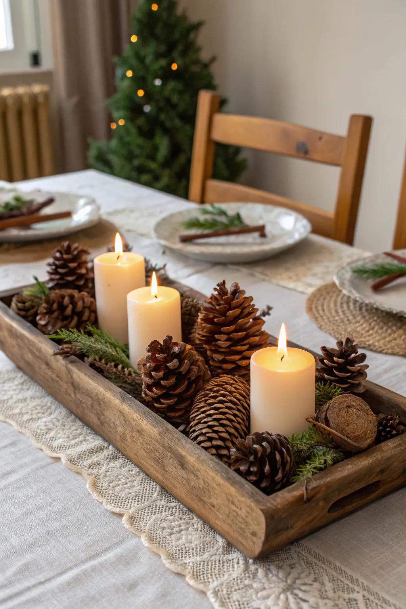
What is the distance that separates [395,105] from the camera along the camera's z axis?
8.10 ft

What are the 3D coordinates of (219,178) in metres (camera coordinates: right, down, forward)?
(0.07, -0.54, 2.75)

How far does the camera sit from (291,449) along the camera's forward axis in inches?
20.9

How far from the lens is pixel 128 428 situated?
0.61 meters

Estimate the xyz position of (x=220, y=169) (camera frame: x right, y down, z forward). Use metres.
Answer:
(0.07, -0.57, 2.72)

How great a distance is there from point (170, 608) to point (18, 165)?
2.93 metres

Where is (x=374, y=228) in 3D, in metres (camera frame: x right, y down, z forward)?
(0.73, -0.32, 2.72)

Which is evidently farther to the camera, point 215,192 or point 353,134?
point 215,192

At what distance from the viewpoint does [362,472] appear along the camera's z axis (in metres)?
0.52

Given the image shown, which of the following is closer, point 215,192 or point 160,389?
point 160,389

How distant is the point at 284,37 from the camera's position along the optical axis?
2.84 meters

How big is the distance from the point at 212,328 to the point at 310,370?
16cm

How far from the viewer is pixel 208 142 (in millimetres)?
1721

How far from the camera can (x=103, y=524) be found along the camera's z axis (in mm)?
566

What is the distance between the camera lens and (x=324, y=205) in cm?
291

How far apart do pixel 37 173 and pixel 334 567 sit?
9.75 ft

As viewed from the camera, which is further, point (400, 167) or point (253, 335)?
point (400, 167)

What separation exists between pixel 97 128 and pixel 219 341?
2781 mm

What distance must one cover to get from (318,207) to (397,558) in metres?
2.56

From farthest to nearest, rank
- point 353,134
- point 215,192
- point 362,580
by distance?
point 215,192
point 353,134
point 362,580

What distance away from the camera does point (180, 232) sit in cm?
127

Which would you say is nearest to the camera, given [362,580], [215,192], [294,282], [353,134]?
[362,580]

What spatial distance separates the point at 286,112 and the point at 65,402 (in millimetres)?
2499
